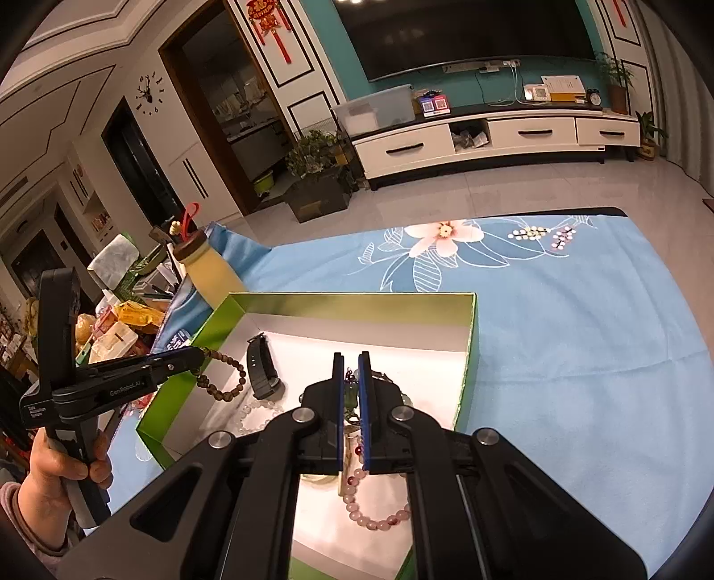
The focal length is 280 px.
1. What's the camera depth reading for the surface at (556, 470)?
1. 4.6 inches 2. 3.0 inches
1. 4.6 inches
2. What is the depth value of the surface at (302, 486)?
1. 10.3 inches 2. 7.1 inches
2. 7.1 inches
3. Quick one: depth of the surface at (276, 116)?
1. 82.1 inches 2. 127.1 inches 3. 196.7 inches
2. 127.1 inches
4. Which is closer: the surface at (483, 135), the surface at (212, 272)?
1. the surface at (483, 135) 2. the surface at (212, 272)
2. the surface at (212, 272)
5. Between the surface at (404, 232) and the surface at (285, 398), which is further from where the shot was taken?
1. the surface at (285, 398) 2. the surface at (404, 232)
2. the surface at (404, 232)
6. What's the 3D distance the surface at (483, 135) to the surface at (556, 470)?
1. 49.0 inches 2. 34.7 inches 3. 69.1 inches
3. 69.1 inches
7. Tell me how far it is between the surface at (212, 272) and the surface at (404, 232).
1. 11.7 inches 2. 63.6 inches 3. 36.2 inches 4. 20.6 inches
1. 11.7 inches
